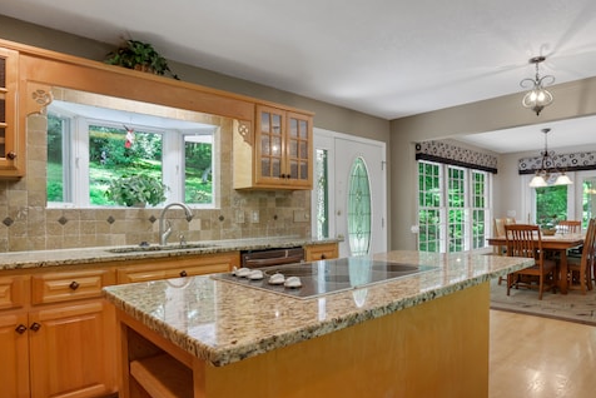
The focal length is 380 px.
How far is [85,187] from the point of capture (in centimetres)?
281

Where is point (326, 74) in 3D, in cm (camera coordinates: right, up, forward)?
(26, 111, 345)

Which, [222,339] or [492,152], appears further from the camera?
[492,152]

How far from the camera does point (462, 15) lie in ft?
7.86

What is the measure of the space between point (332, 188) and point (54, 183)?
2624 millimetres

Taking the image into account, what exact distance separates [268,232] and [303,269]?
2156 mm

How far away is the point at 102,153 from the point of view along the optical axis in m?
2.93

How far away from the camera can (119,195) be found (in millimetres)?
2881

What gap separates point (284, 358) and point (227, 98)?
2553 mm

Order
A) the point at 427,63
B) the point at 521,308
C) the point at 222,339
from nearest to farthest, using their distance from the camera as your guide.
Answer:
the point at 222,339
the point at 427,63
the point at 521,308

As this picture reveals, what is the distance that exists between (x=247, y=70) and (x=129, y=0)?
121 centimetres

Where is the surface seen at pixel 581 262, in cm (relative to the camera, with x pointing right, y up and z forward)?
(358, -80, 460)

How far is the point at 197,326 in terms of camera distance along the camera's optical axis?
2.67 ft

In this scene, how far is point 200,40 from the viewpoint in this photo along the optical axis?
9.17ft

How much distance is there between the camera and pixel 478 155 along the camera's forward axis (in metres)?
7.29

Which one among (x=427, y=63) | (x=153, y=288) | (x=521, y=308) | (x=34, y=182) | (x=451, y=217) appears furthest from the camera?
(x=451, y=217)

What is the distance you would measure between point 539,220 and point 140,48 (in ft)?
25.6

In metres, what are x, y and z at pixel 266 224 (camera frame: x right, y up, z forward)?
(-0.30, -0.25, 3.69)

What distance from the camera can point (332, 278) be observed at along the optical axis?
1.35 meters

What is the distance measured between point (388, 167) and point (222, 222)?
2.56 meters

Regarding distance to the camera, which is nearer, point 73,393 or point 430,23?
point 73,393

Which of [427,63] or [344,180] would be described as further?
[344,180]

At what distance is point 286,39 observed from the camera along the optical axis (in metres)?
2.78
